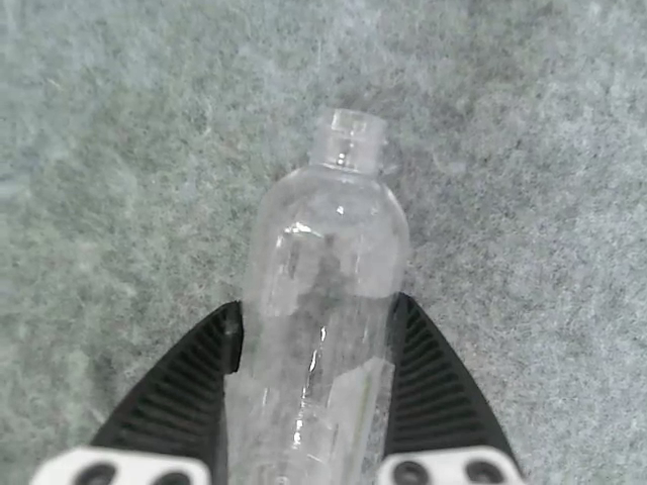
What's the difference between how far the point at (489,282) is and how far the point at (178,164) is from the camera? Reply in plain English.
3.1 centimetres more distance.
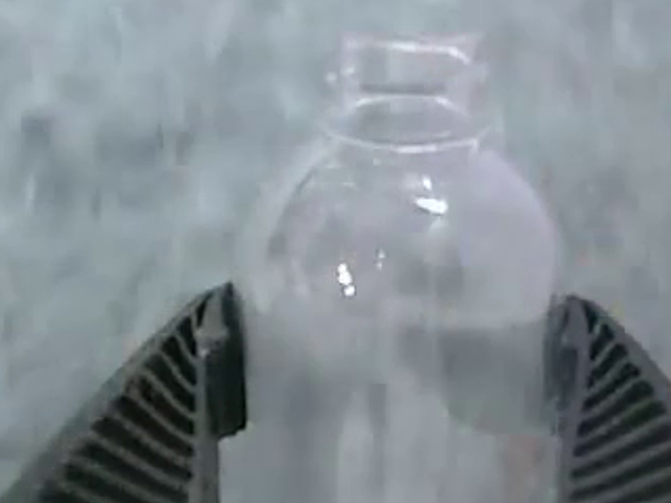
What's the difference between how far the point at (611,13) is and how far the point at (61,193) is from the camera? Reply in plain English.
4.9 centimetres more distance.
